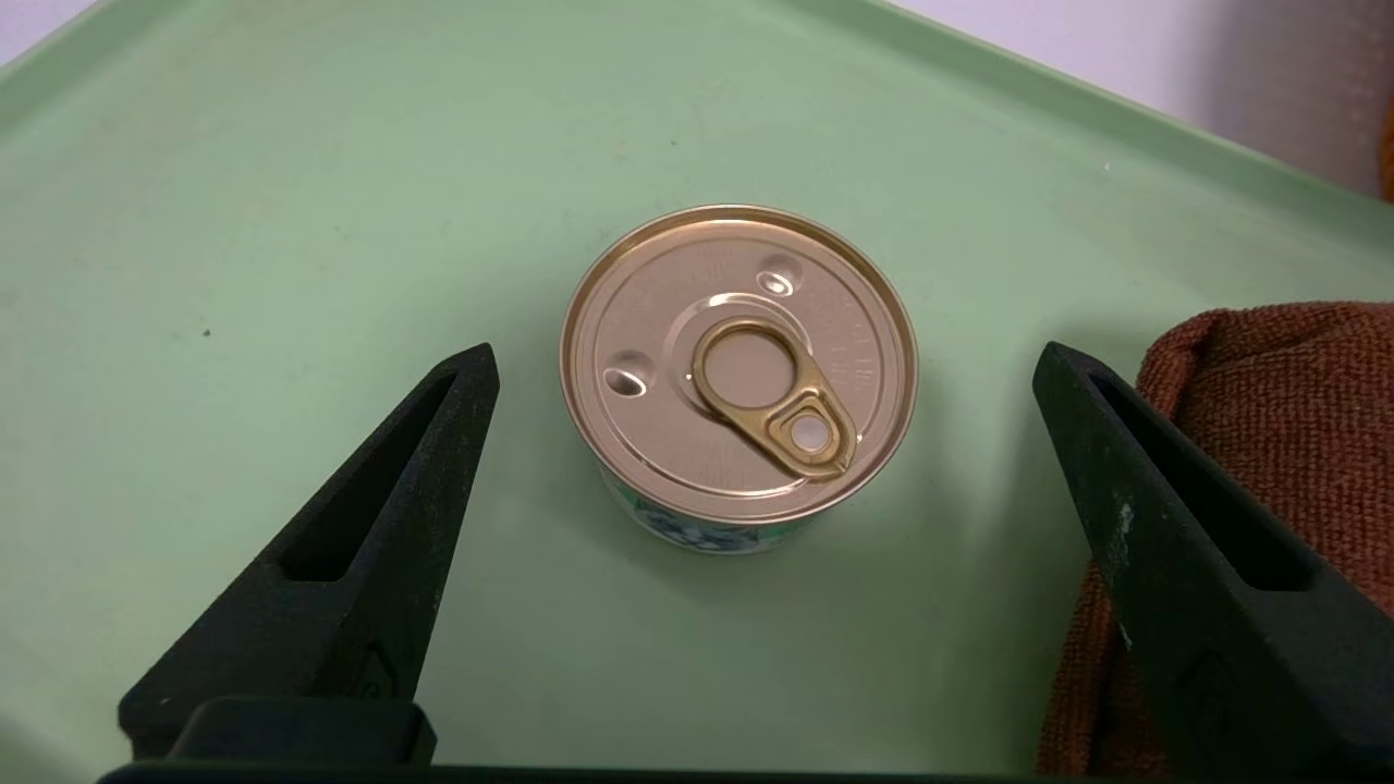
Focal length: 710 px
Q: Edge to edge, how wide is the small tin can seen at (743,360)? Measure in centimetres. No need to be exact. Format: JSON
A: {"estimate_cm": 7}
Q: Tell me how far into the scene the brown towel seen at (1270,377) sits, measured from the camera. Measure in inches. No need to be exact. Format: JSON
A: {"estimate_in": 5}
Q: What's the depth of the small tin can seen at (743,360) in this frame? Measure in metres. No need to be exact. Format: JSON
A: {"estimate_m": 0.13}
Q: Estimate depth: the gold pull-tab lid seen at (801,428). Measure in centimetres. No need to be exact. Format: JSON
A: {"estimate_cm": 13}
